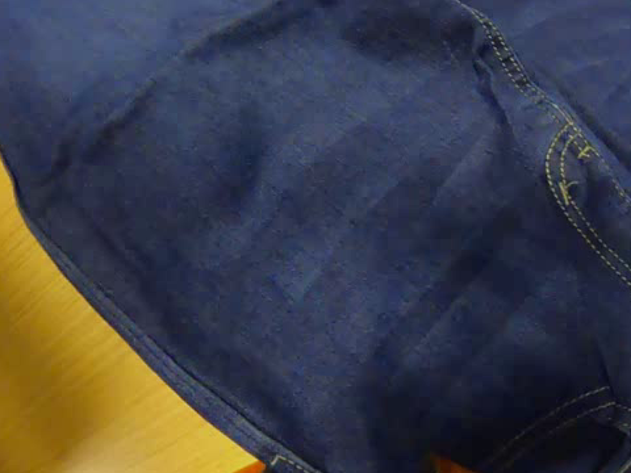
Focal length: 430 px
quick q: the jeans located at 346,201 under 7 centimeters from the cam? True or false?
False
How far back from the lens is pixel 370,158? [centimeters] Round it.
15 centimeters
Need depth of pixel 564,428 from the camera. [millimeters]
122 millimeters
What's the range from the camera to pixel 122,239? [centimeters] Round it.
15 centimeters
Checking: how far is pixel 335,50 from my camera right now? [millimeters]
160 millimeters
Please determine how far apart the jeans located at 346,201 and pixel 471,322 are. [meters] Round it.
0.06 meters
